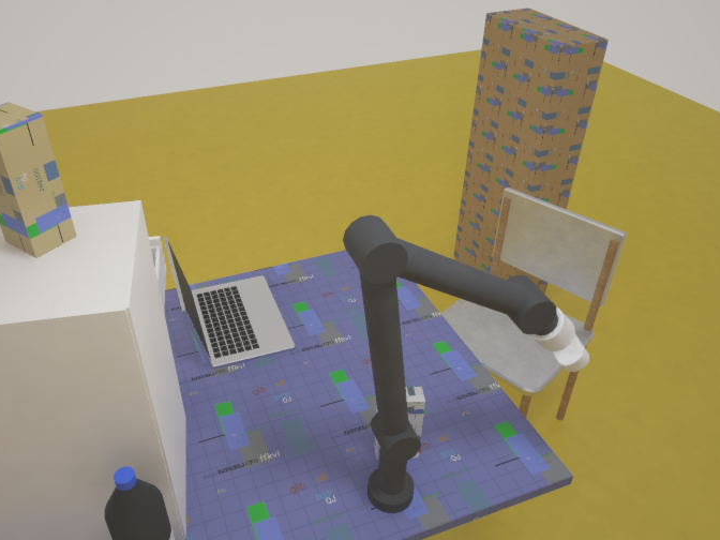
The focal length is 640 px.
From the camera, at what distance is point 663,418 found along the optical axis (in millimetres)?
2520

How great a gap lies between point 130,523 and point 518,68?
221.1 cm

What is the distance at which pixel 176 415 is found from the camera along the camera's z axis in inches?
47.71

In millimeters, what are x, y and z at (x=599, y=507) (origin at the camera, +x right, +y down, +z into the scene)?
(802, 799, 2193)

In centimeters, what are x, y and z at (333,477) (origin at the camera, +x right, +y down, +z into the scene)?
(-5.4, 41.6, 127.4)

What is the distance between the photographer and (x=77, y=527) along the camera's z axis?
106.4 centimetres

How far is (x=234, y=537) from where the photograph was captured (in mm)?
1160

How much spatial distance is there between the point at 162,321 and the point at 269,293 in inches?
22.90

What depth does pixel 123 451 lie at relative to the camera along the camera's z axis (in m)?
0.98

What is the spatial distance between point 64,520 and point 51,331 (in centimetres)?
42.0

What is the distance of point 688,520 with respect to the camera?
2.17m

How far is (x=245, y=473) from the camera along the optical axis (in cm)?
127.3

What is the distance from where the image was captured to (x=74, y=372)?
86.6 centimetres

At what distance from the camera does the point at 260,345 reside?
1.56 meters

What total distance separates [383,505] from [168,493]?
39.7 centimetres

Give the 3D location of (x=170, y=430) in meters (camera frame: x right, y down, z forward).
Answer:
(-0.336, 0.285, 1.109)

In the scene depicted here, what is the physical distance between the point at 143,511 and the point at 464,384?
0.81 meters
